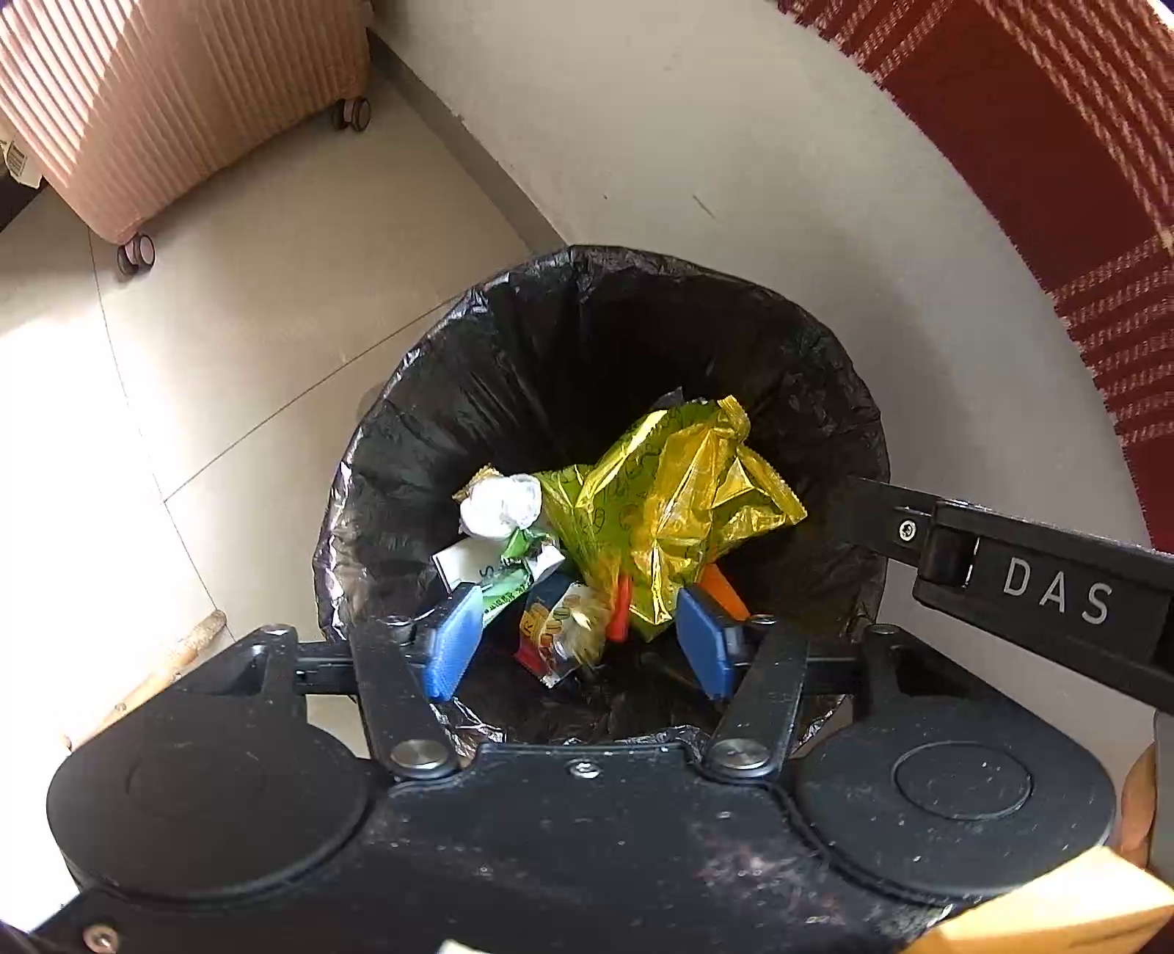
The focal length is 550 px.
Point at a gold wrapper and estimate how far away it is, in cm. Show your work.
Pixel: (679, 492)
Edges: (577, 565), (757, 454)
Apparent size = √((757 - 577)² + (565 - 454)²) = 211 px
Actual size ≈ 14.0 cm
Distance from the camera = focal length · actual size / apparent size = 550 · 14.0 / 211 = 36.5 cm
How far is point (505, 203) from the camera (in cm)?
69.9
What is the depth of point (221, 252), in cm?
64.5
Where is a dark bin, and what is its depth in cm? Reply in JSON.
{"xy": [556, 352], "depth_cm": 30.6}
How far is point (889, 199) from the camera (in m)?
0.270
